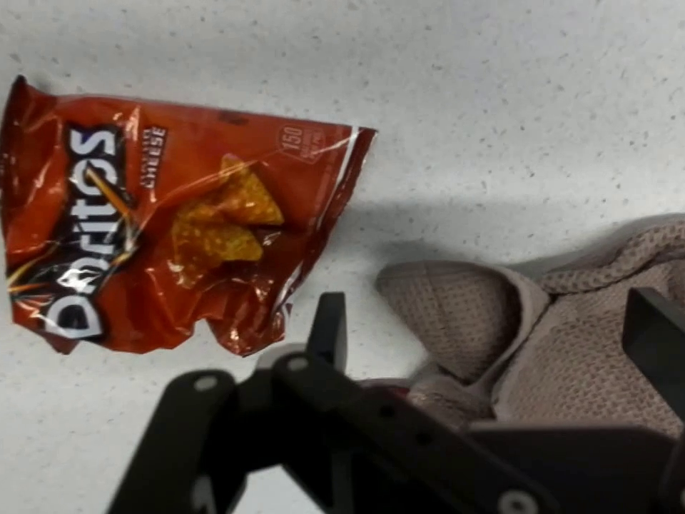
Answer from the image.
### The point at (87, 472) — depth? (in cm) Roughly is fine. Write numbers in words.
Thirty-five centimetres

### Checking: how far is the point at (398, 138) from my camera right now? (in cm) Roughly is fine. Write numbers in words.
Twenty-four centimetres

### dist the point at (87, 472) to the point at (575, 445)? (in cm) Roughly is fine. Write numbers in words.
Thirty-five centimetres

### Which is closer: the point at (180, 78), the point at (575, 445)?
The point at (575, 445)

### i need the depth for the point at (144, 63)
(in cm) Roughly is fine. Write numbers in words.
Twenty-two centimetres

